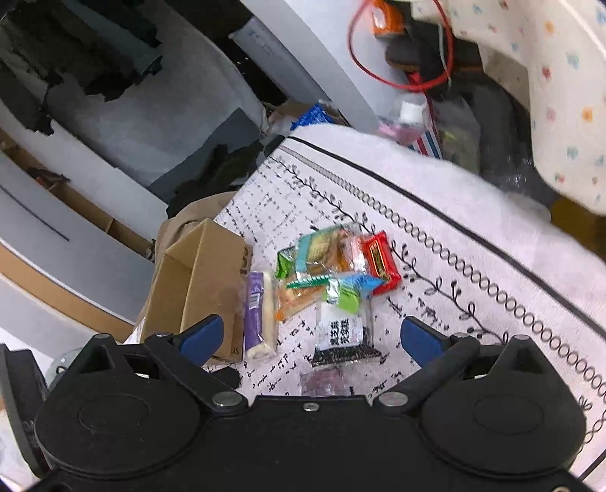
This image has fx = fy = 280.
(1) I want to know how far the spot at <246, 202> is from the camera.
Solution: I'd estimate 54 centimetres.
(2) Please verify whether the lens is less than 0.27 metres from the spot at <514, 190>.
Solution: no
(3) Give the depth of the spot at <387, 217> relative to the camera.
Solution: 30 centimetres from the camera.
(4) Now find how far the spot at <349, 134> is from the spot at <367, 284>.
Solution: Looks like 29 centimetres.
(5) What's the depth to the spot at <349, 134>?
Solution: Somewhere near 43 centimetres.
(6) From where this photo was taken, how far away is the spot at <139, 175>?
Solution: Somewhere near 169 centimetres.
